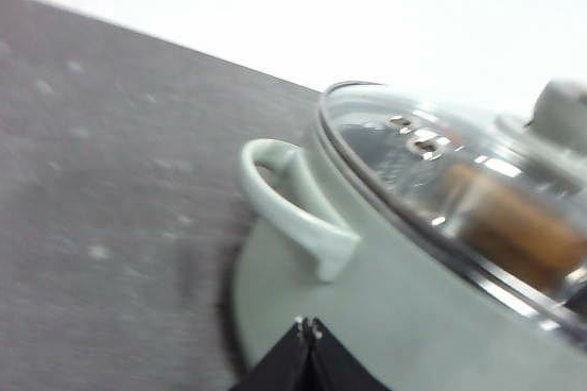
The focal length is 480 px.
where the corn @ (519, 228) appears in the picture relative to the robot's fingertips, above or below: Above.
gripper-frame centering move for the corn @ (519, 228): Right 12.5 centimetres and down 2.4 centimetres.
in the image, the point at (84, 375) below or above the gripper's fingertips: Below.
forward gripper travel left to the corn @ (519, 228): 15.5 centimetres.
